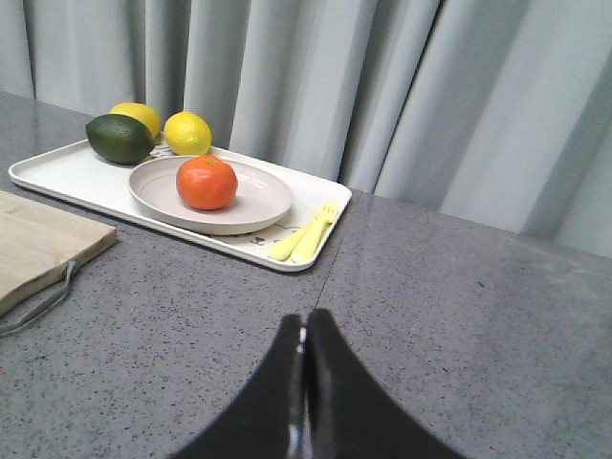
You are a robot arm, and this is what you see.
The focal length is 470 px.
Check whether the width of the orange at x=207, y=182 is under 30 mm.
no

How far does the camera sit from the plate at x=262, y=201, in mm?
637 mm from the camera.

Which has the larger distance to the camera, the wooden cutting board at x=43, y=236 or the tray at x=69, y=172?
The tray is deeper.

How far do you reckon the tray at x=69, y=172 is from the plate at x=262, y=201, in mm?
That's roughly 251 mm.

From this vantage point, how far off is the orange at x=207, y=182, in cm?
That's 54.4 cm.

